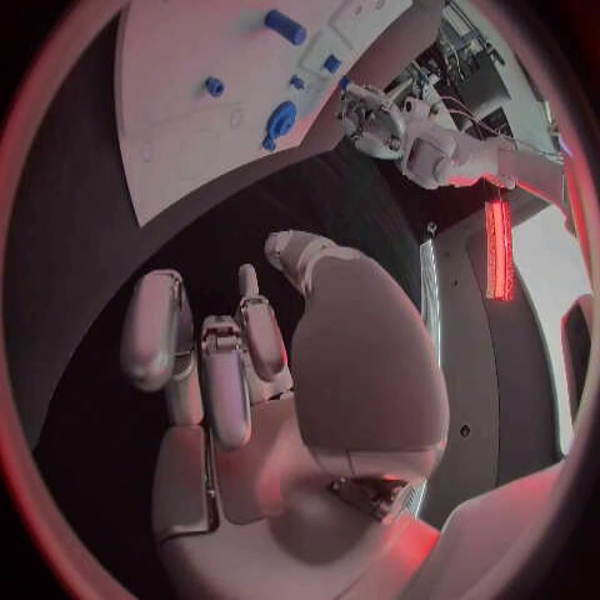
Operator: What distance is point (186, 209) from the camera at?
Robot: 230 millimetres
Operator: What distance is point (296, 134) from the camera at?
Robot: 314 millimetres
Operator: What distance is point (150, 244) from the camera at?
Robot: 197 millimetres
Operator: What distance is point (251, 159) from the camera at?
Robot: 267 millimetres
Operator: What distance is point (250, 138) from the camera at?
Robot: 213 millimetres
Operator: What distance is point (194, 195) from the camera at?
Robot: 226 millimetres
